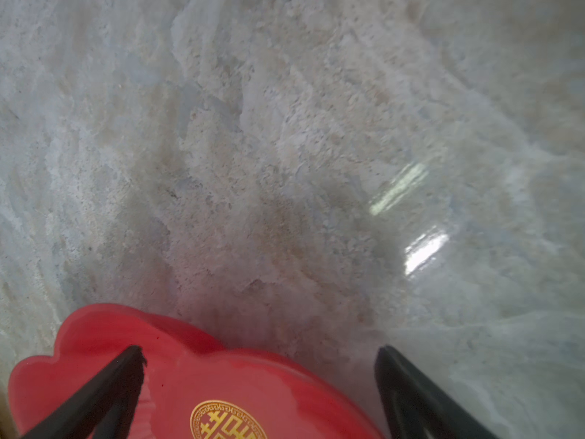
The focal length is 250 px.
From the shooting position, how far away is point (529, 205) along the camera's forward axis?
0.109 meters

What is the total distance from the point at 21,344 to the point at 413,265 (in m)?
0.321

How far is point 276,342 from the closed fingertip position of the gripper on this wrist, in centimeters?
5.4

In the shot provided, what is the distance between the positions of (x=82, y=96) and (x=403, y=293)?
0.198 metres

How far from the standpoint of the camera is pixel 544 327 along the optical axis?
0.392ft

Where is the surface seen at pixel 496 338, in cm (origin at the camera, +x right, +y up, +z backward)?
(9.2, -5.1, -12.4)

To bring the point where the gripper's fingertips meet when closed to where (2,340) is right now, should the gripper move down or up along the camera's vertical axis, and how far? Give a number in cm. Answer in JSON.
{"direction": "down", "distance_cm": 5.5}

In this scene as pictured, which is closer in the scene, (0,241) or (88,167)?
(88,167)

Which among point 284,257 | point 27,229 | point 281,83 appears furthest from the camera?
point 27,229

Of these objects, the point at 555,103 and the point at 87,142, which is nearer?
the point at 555,103

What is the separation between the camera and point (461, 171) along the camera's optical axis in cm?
10.9

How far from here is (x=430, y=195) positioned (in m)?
0.113

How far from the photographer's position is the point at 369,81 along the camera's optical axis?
10.5 cm

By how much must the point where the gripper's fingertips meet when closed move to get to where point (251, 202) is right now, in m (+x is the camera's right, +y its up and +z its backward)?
(-0.011, 0.059, -0.032)

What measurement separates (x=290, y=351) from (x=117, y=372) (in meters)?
0.093

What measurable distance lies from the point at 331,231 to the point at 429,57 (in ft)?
0.245

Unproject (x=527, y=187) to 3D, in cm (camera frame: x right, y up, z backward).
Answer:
(9.0, 1.1, -10.7)

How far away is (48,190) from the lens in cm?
14.6

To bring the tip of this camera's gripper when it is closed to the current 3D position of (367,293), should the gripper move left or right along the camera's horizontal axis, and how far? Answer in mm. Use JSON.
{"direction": "right", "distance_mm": 48}

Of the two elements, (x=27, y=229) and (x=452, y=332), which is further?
(x=27, y=229)

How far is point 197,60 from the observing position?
113 millimetres

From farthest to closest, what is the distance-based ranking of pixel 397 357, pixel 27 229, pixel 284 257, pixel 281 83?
pixel 27 229 → pixel 284 257 → pixel 281 83 → pixel 397 357

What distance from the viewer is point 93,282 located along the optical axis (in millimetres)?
160

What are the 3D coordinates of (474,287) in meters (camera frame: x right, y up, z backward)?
(0.079, -0.028, -0.120)

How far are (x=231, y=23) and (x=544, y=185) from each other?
0.140m

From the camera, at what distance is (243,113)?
116 millimetres

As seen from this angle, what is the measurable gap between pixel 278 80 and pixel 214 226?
0.248 ft
